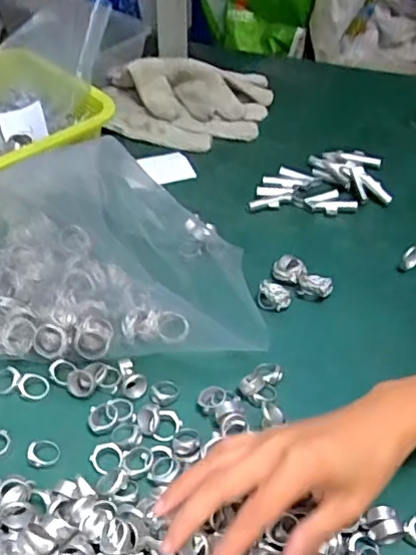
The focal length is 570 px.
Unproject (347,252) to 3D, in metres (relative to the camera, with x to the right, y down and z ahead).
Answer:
(0.137, -0.020, 0.572)

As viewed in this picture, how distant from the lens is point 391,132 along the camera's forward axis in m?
0.740

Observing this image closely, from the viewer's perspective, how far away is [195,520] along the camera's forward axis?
287 mm

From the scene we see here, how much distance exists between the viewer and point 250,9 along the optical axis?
174.3 cm

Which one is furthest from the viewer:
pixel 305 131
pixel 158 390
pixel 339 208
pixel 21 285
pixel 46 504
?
pixel 305 131

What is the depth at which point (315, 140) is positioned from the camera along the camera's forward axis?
734 millimetres

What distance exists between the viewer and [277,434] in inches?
12.33

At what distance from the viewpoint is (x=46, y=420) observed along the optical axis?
0.425 meters

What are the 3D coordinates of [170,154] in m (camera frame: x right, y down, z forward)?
(-0.041, -0.132, 0.708)

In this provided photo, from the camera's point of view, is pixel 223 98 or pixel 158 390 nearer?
pixel 158 390

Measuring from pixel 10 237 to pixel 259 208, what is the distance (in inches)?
9.77

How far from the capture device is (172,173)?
68.6 cm

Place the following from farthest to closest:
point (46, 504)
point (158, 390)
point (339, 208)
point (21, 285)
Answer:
point (339, 208)
point (21, 285)
point (158, 390)
point (46, 504)

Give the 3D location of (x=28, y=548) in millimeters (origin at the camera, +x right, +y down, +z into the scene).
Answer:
(-111, 165, 327)

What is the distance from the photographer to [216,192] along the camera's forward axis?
2.118 feet

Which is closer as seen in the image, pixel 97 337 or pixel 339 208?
pixel 97 337

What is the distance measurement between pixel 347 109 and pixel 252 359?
0.438m

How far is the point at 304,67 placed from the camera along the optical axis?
34.12 inches

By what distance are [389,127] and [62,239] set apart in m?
0.429

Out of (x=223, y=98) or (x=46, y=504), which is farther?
(x=223, y=98)

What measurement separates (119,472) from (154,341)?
0.422ft

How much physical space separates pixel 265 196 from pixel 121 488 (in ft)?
1.203

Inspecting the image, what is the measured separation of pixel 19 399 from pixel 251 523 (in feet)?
0.758
